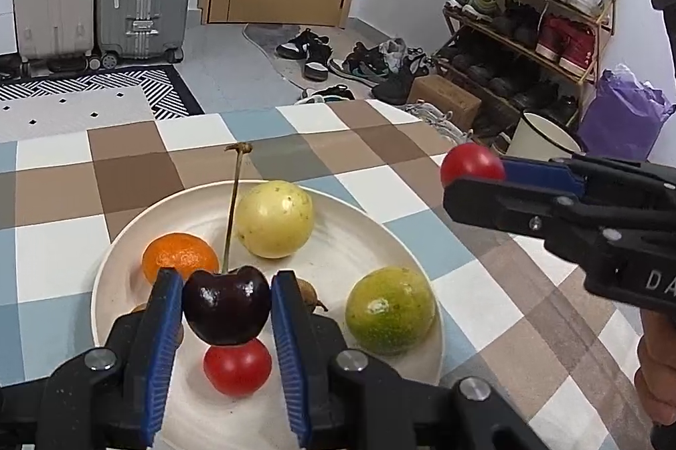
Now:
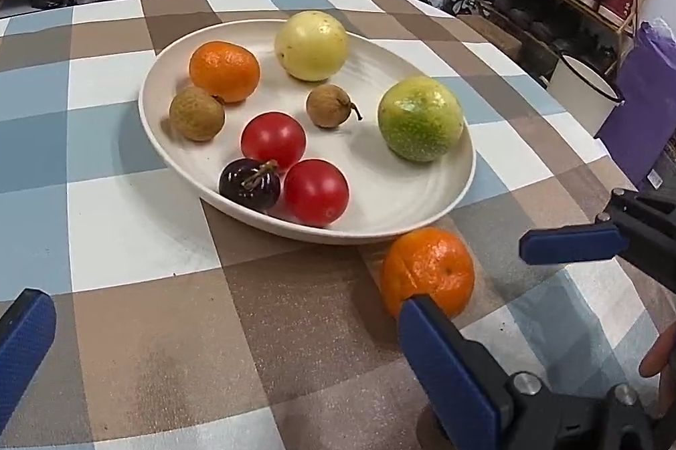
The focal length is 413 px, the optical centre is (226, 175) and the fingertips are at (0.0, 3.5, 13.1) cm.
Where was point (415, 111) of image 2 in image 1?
[386, 318]
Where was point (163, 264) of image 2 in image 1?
out of view
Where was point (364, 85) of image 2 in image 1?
[330, 249]
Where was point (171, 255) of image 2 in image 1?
out of view
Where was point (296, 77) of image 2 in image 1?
[259, 255]
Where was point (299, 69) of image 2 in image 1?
[261, 250]
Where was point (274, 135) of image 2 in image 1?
[238, 363]
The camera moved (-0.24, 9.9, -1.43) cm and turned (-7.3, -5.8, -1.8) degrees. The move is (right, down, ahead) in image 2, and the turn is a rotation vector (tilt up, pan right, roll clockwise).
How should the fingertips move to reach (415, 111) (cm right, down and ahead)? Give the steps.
Match in image 1: (386, 318)
Lens distortion: too large to triangulate
Depth ≈ 23.9 cm
Right of the camera ≈ 11.9 cm
Down from the camera ≈ -4.0 cm
Offset = (right, down, depth) − fingertips = (11.9, -4.0, 23.9) − (0.0, 3.5, 13.1) = (11.9, -7.5, 10.8) cm
Would closing now pinch that exact spot? no
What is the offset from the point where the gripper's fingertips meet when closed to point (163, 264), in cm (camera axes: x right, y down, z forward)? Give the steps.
Match in image 1: out of view, so can't triangulate
Depth ≈ 20.8 cm
Right of the camera = (x − centre x) × depth ÷ focal length = (163 − 226) × 20.8 ÷ 413 = -3.2 cm
Down from the camera = (y − centre y) × depth ÷ focal length = (264 − 175) × 20.8 ÷ 413 = 4.5 cm
Offset = (right, down, depth) − fingertips = (-3.2, 4.5, 20.8) − (0.0, 3.5, 13.1) = (-3.2, 1.0, 7.7) cm
Would closing now pinch that exact spot? no
